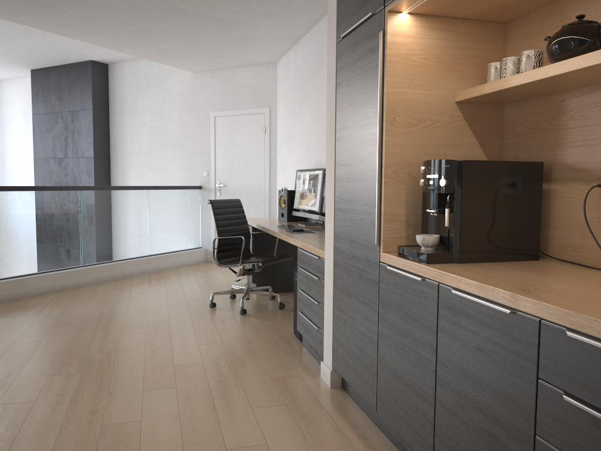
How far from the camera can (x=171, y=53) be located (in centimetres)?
628

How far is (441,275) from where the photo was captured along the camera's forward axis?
5.94ft

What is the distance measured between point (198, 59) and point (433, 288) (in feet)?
18.3

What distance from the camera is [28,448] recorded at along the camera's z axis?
2241 millimetres

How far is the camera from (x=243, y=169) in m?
7.09

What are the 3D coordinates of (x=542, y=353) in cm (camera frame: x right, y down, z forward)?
(62, 33, 134)

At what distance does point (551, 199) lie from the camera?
6.90 ft

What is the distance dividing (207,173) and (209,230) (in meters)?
0.81

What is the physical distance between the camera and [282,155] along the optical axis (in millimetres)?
6515

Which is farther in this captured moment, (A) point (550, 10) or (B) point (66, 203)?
(B) point (66, 203)

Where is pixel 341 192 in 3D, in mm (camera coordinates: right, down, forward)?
(216, -176, 2761)

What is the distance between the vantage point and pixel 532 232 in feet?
6.73

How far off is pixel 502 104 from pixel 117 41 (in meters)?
4.75

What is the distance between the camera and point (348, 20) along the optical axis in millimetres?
2617

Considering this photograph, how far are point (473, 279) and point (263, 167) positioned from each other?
546cm

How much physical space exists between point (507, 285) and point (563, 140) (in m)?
0.81

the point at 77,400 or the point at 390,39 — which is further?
the point at 77,400

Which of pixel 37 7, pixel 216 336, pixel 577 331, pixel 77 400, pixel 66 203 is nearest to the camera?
pixel 577 331

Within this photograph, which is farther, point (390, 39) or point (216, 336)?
point (216, 336)

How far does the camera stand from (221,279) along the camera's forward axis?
20.4 ft

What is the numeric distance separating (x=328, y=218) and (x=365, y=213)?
530 mm

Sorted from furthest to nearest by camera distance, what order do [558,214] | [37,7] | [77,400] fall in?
[37,7]
[77,400]
[558,214]

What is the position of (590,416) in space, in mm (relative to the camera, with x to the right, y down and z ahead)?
(664, 436, 1191)
